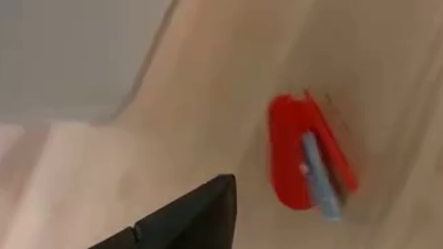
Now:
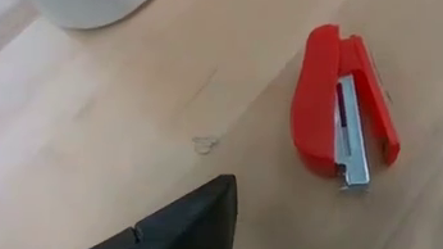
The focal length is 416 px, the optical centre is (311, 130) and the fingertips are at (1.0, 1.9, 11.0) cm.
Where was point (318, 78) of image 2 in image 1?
[283, 146]
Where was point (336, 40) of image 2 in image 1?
[289, 107]
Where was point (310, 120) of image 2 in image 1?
[286, 181]
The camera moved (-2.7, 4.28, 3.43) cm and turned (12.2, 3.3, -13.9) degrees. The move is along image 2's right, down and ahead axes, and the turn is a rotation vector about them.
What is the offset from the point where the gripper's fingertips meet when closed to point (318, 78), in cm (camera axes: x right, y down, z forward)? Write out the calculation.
In image 1: (283, 146)
Lens distortion: small
Corrected for the turn = (283, 146) rotated by (-12.2, -3.3, 13.9) degrees = (244, 226)
Parallax in y = 226 − 78 = 148 px
Pixels from centre = 226 − 130 = 96 px
Depth = (focal length × move down − pixels from centre × move ahead) ÷ parallax = (416 × 4.28 − 96 × 3.43) ÷ 148 = (1780.48 − 329.28) ÷ 148 = 1451.2 ÷ 148 = 9.8 cm
Right of the camera = (x − centre x) × depth ÷ focal length = (318 − 311) × 9.8 ÷ 416 = 0.2 cm
Down from the camera = (y − centre y) × depth ÷ focal length = (78 − 130) × 9.8 ÷ 416 = -1.2 cm
Offset = (right, down, depth) − fingertips = (0.2, -1.2, 9.8) − (1.0, 1.9, 11.0) = (-0.8, -3.1, -1.2) cm
Between the fingers? no
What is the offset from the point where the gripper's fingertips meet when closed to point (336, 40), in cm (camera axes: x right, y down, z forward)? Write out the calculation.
In image 1: (289, 107)
Lens distortion: small
Corrected for the turn = (289, 107) rotated by (-12.2, -3.3, 13.9) degrees = (260, 188)
Parallax in y = 188 − 40 = 148 px
Pixels from centre = 188 − 130 = 58 px
Depth = (focal length × move down − pixels from centre × move ahead) ÷ parallax = (416 × 4.28 − 58 × 3.43) ÷ 148 = (1780.48 − 198.94) ÷ 148 = 1581.54 ÷ 148 = 10.7 cm
Right of the camera = (x − centre x) × depth ÷ focal length = (336 − 311) × 10.7 ÷ 416 = 0.6 cm
Down from the camera = (y − centre y) × depth ÷ focal length = (40 − 130) × 10.7 ÷ 416 = -2.3 cm
Offset = (right, down, depth) − fingertips = (0.6, -2.3, 10.7) − (1.0, 1.9, 11.0) = (-0.4, -4.2, -0.3) cm
Between the fingers? no
